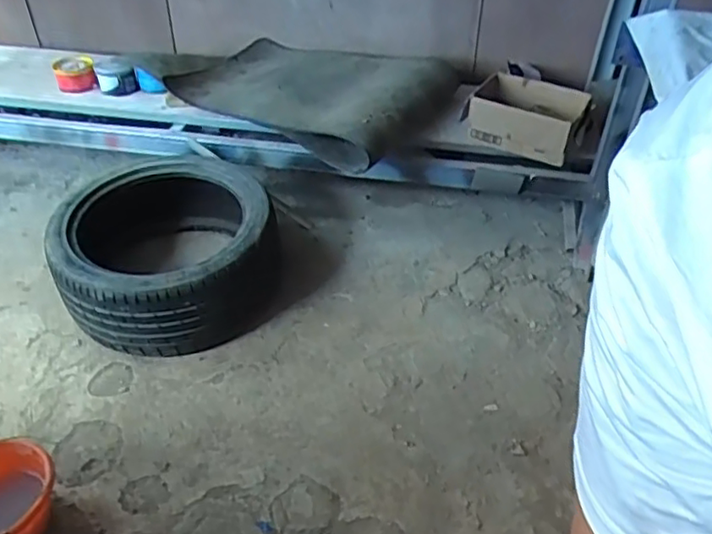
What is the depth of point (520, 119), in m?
1.792
